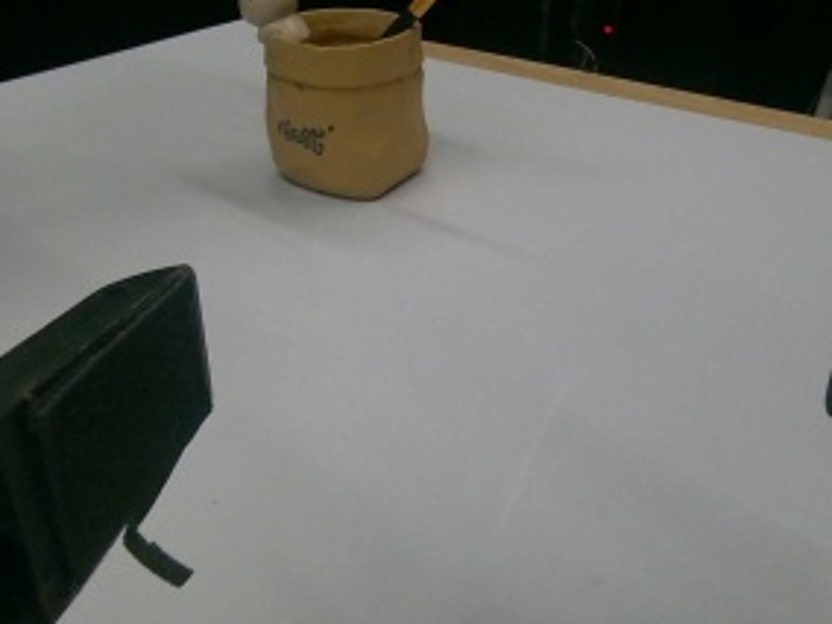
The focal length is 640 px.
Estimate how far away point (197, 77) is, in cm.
48.8
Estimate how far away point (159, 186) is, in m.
0.339
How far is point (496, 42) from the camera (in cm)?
152.9
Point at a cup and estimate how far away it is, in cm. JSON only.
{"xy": [344, 104], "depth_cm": 29.3}
